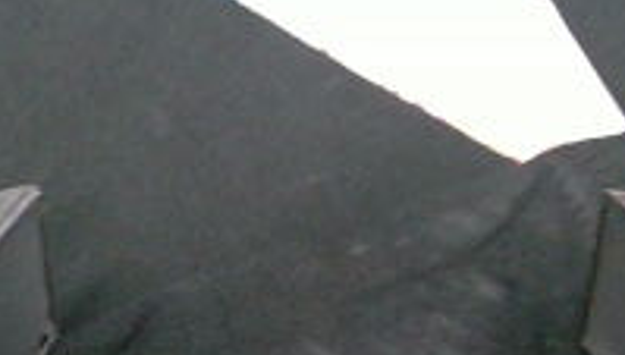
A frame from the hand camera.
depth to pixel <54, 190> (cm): 11.2
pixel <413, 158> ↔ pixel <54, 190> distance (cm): 6.2
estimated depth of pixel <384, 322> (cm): 10.7
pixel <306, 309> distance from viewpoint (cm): 10.7
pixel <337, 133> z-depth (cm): 12.5
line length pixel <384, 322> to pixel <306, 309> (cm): 1.2
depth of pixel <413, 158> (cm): 12.4
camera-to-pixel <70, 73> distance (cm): 12.5
